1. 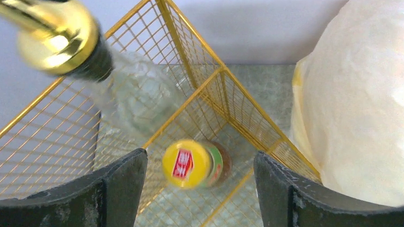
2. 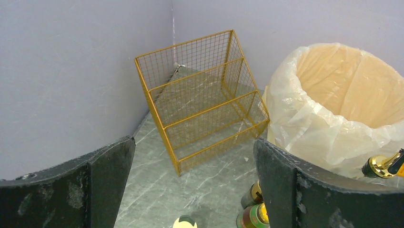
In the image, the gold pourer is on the right.
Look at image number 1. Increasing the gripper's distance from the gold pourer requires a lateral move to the right.
